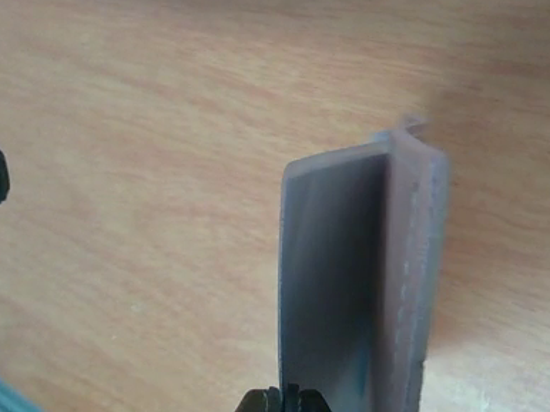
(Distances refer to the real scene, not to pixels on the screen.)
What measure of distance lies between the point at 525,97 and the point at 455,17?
0.134 feet

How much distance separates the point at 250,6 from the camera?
0.260 meters

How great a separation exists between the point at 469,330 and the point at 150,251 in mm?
166

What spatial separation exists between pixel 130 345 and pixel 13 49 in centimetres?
19.7

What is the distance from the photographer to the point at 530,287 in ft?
0.669

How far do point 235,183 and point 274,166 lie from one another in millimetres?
23

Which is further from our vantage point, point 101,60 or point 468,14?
point 101,60

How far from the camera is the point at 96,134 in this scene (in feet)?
1.036

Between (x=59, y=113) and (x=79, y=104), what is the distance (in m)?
0.018

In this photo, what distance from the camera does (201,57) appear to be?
27.6 cm

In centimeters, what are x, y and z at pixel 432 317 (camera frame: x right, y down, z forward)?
(6.3, 4.5, 22.3)

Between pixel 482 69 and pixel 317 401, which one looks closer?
pixel 317 401

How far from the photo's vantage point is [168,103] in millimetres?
288

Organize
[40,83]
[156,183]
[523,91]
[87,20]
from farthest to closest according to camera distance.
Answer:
1. [40,83]
2. [87,20]
3. [156,183]
4. [523,91]

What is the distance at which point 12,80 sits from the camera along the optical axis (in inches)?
13.85

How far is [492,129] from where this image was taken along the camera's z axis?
8.23 inches

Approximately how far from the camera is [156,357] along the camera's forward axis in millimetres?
301

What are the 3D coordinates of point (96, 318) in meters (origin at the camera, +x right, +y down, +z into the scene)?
(-0.103, 0.065, 0.323)

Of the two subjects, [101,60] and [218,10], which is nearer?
[218,10]

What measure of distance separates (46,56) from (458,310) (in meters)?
0.271

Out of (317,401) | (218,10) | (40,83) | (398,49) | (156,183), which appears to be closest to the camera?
(317,401)

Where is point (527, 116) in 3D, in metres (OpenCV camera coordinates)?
(0.092, -0.033, 0.202)

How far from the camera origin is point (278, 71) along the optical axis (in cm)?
25.4
